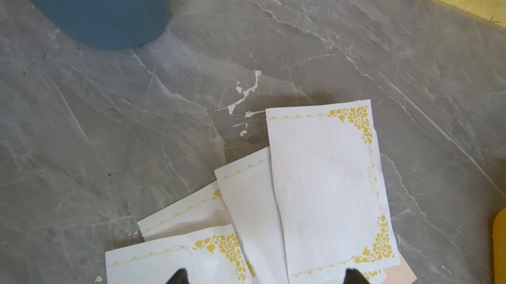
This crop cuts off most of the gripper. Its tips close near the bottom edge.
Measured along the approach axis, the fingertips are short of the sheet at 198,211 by 9.0 cm.
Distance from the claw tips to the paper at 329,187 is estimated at 13.1 cm.
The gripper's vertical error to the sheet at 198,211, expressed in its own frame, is 4.3 cm down.
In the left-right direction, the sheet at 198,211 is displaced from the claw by 5.5 cm to the left.
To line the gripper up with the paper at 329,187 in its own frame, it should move 6.0 cm to the right and 3.4 cm down.
